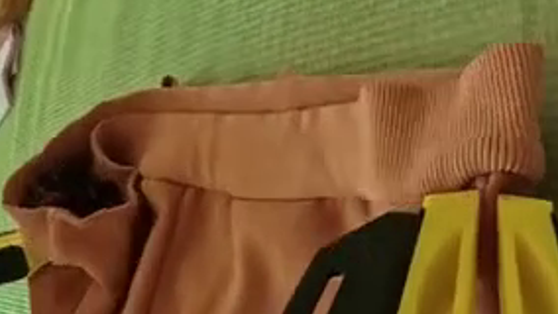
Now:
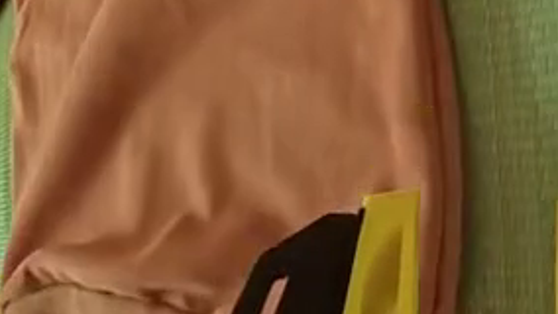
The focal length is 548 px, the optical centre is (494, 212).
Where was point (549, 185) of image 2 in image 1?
out of view
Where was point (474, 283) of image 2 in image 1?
out of view
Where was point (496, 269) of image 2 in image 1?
out of view
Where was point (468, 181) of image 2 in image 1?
out of view
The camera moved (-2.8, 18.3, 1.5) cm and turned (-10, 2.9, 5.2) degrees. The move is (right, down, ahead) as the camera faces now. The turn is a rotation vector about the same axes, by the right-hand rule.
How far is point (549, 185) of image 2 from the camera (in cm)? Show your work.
Match in image 1: out of view, so can't triangulate
Depth by eye ~ 25.5 cm
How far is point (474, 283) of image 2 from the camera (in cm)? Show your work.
Match in image 1: out of view, so can't triangulate
Depth by eye ~ 27.5 cm
